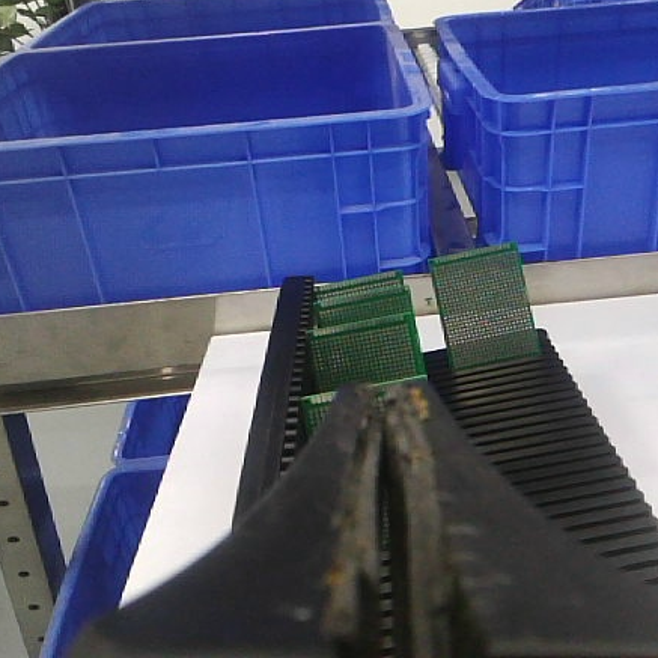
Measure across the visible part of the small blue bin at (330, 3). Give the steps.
True size ≈ 41.5 cm
Edge pixels: (53, 26), (385, 0)
Apparent size = sqrt((385 - 53)^2 + (26 - 0)^2) = 333 px
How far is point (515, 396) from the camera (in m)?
0.439
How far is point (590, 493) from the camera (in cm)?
35.0
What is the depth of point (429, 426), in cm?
10.1
